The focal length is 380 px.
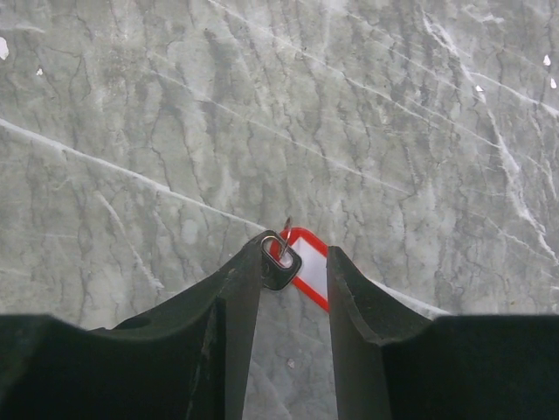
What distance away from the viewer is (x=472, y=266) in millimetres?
171

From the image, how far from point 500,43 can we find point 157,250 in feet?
0.573

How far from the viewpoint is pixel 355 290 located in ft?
0.314

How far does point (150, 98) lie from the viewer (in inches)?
6.09

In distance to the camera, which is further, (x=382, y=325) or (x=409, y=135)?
(x=409, y=135)

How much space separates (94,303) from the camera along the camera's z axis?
0.531 ft

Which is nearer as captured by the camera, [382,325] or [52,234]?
[382,325]

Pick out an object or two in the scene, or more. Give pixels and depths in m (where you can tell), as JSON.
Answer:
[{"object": "red key", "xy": [310, 265], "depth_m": 0.166}, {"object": "metal ring", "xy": [279, 262]}]

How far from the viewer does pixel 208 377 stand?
75mm

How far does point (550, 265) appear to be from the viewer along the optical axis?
0.174m

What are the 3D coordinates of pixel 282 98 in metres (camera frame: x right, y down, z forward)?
(0.001, -0.046, 0.158)

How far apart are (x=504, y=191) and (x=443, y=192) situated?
30mm

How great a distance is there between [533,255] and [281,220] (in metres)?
0.122

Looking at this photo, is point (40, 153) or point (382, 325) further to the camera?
point (40, 153)

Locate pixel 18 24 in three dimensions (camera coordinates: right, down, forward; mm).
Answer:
(-99, -70, 149)

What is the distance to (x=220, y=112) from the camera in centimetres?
15.7

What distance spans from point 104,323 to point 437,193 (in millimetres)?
154

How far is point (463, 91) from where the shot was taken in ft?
0.533
